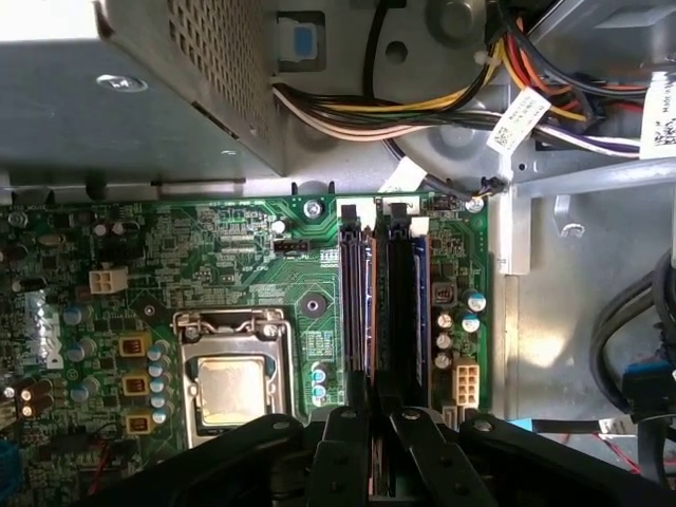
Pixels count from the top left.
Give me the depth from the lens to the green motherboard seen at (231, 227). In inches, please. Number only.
7.4

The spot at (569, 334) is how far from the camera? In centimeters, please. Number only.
21.1

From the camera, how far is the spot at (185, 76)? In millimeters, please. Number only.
67

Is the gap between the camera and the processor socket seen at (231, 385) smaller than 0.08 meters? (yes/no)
No

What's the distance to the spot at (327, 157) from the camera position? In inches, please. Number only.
7.6

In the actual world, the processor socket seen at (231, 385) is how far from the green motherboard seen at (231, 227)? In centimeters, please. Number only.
7.1

